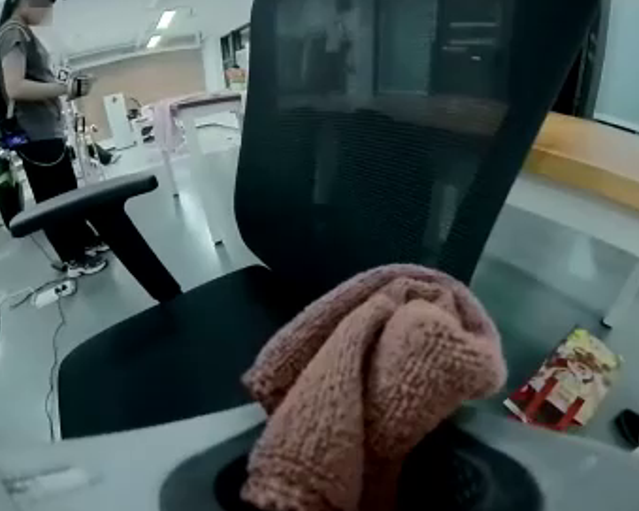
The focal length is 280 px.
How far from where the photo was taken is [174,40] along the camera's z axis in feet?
17.069

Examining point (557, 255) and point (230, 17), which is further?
point (230, 17)

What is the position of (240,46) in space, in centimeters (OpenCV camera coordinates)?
(-179.3, -441.8, 528.8)

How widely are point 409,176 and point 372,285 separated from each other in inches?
7.47

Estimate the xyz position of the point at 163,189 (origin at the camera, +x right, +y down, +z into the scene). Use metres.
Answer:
(-1.474, -0.610, 2.532)

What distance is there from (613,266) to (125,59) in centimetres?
819.5

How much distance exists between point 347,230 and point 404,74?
180 millimetres

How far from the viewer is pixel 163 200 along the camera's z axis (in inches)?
89.52

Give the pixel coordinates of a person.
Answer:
(38, 78)

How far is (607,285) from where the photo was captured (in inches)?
39.50

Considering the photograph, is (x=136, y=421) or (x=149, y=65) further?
(x=149, y=65)

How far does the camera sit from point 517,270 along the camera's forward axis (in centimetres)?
118.2

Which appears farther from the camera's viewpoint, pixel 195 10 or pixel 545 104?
pixel 195 10

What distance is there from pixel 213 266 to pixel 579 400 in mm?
1518

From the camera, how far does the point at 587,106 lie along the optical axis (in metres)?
1.546

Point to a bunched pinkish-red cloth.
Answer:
(376, 391)

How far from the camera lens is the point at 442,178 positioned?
0.230m

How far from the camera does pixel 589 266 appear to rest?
3.720 ft

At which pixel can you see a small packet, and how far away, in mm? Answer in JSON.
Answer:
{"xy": [564, 379], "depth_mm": 572}

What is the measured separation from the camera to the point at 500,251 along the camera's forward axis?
4.310 feet
